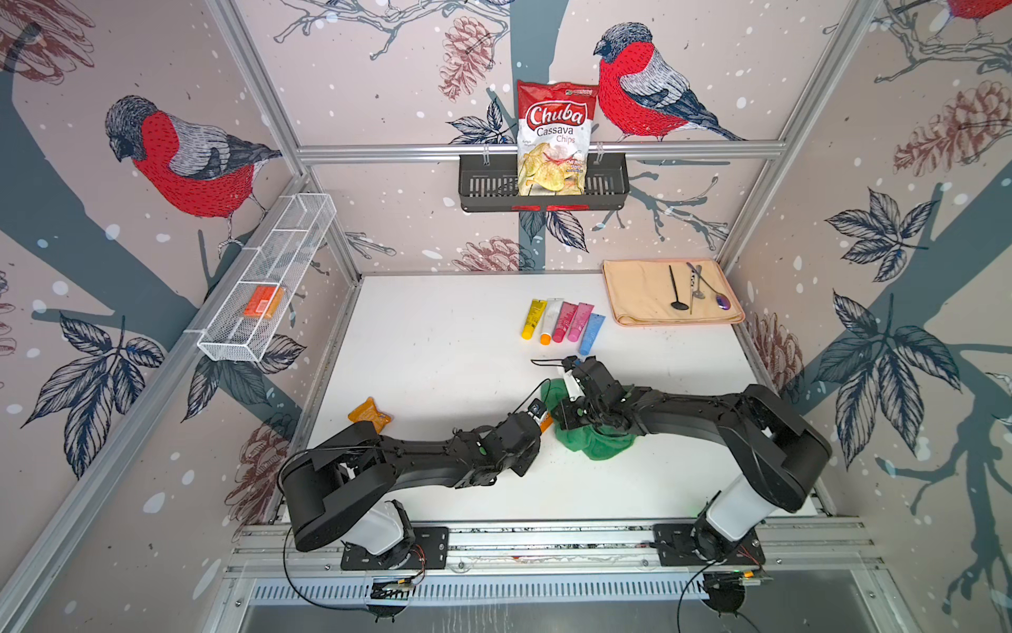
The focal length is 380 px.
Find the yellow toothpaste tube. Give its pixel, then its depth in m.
(537, 308), 1.127 m
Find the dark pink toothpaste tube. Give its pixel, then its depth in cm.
(567, 310), 112.4 cm
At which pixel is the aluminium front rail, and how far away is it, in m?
(792, 545), 0.760 m
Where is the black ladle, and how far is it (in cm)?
(678, 305), 113.5 cm
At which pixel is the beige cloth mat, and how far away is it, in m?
(642, 291), 1.196 m
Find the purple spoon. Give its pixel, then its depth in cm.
(723, 303), 114.8 cm
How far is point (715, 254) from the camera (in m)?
1.25
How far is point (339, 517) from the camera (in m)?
0.42
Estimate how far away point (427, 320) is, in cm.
109.2
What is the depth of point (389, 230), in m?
1.17
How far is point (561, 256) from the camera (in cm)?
124.3
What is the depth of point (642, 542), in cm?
76.6
